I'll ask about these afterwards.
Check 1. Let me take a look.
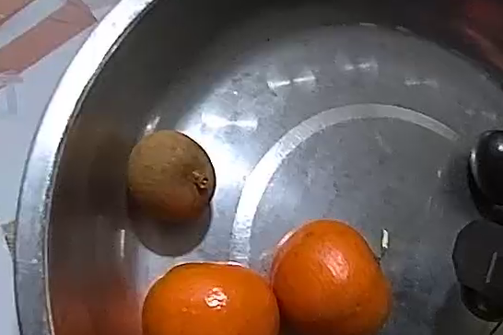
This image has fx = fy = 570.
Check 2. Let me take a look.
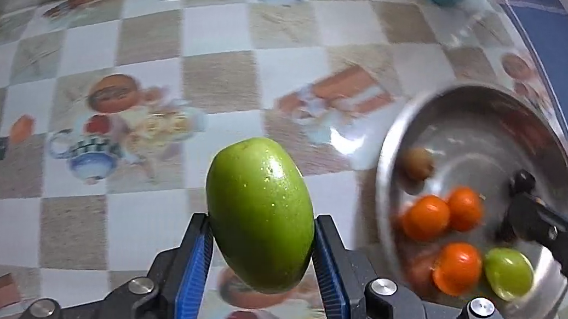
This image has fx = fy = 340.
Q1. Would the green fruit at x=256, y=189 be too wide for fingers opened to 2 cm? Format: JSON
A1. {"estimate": true}

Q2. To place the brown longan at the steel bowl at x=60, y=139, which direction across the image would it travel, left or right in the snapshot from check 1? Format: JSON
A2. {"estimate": "left"}

